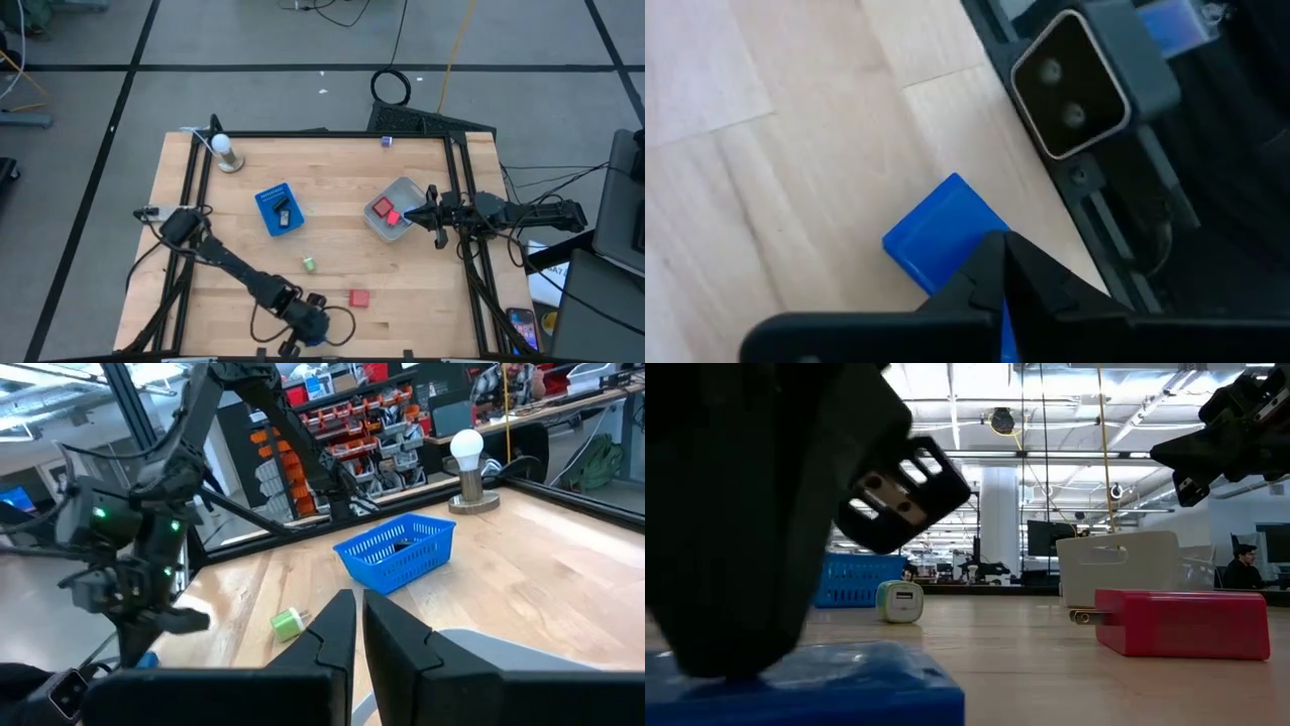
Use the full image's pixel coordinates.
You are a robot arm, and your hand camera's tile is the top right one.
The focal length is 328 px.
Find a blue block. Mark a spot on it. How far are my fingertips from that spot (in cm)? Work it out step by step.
Where the fingertips would meet: at (1000, 242), depth ≈ 11.0 cm
Blue block: at (932, 237), depth ≈ 10.3 cm
Forward = object depth − fingertip depth = 10.3 − 11.0 = -0.7 cm
Right of the fingertips ≈ -2.2 cm
Down from the fingertips ≈ -0.2 cm
Straight-line distance = √(forward² + right² + down²) = √((-0.7)² + (-2.2)² + (-0.2)²) = 2.3 cm
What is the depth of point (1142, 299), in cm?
13.3
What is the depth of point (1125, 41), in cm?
9.9
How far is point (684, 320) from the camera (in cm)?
9.0
